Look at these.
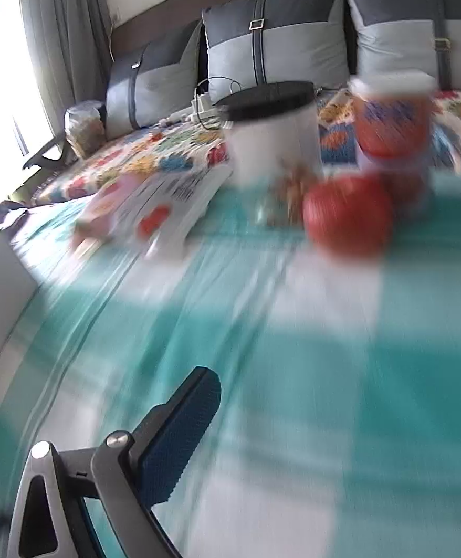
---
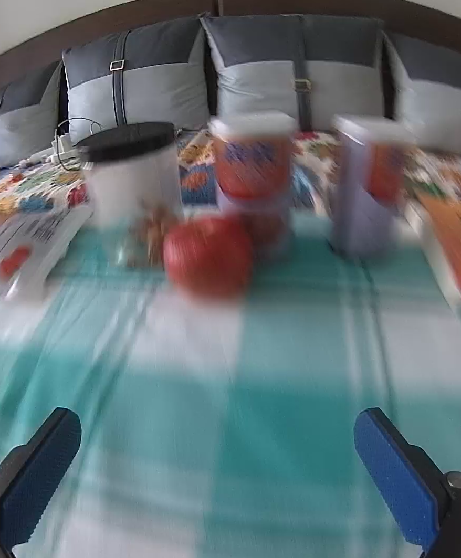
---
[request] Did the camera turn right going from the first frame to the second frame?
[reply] yes
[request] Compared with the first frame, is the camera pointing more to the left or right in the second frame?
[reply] right
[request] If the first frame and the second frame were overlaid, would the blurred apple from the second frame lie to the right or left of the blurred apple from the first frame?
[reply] left
